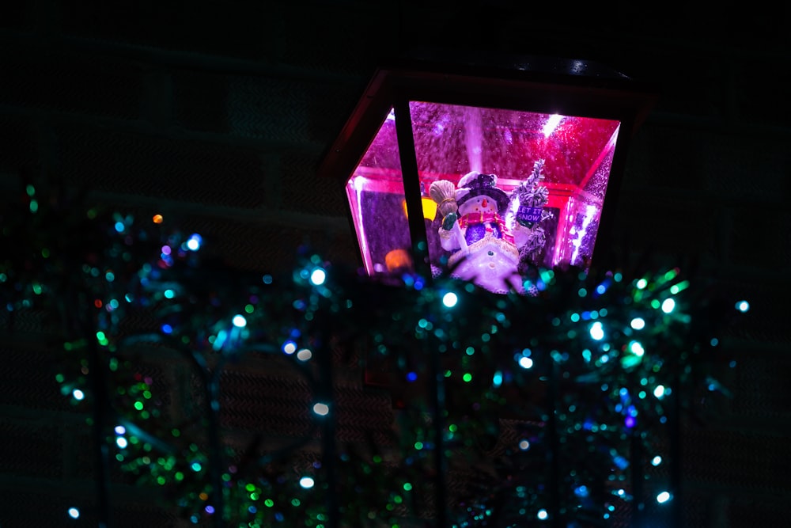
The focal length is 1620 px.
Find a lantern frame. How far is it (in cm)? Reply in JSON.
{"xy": [493, 94], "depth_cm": 106.6}
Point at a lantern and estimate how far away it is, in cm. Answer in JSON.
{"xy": [486, 165], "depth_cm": 108.6}
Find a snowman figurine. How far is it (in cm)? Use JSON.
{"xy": [478, 231], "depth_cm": 107.5}
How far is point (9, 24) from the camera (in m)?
1.280
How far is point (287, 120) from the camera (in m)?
1.310
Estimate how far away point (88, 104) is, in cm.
128.6
